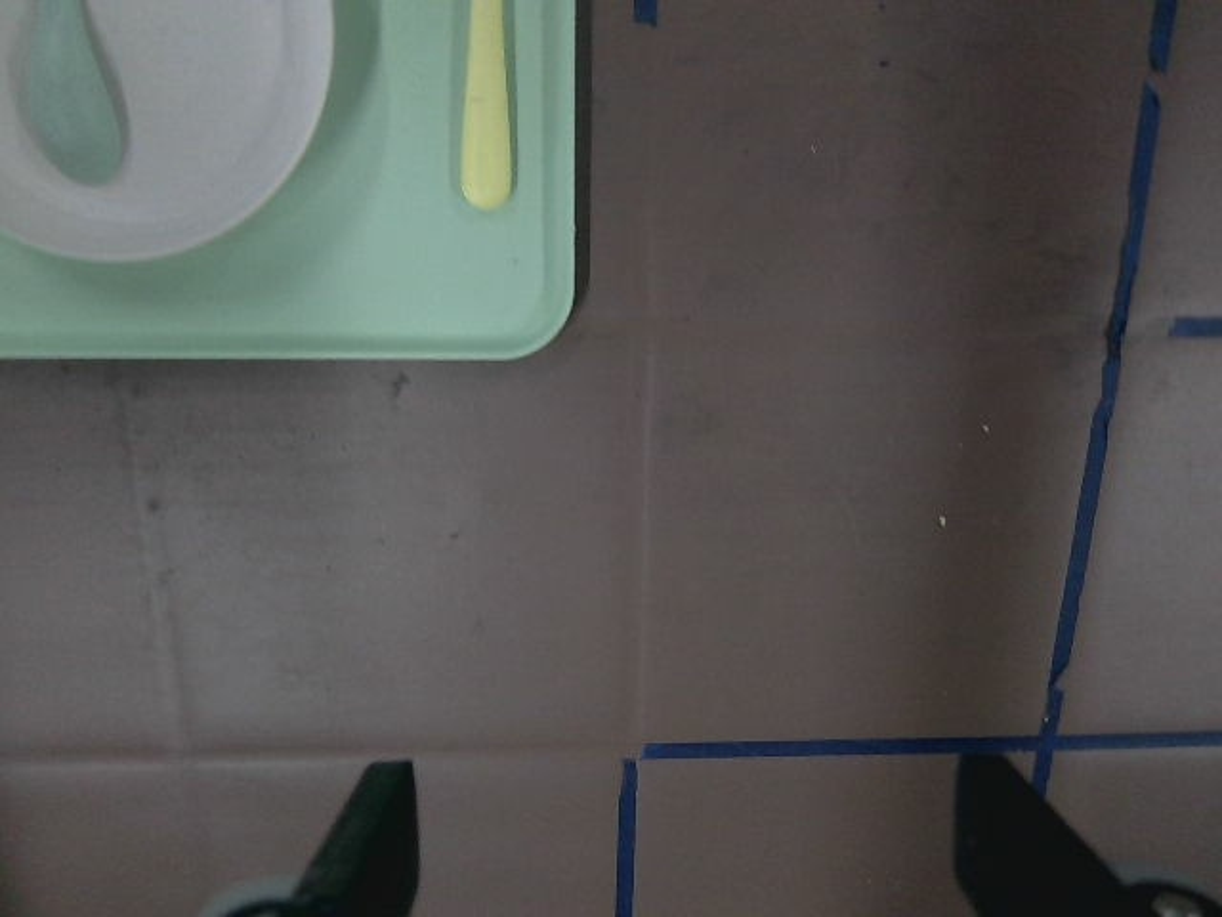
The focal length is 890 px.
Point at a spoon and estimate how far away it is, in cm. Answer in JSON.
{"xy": [69, 104], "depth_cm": 38.3}
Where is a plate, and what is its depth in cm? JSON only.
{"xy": [222, 77], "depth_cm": 38.4}
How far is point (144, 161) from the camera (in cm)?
39.2
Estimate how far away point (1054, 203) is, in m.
0.419
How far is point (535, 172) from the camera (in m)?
0.404
